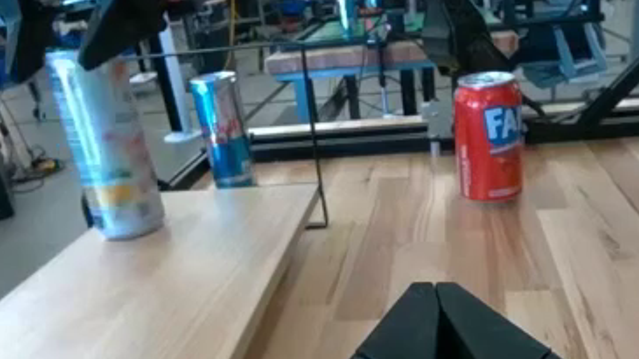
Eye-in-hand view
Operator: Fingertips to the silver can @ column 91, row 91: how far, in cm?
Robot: 41 centimeters
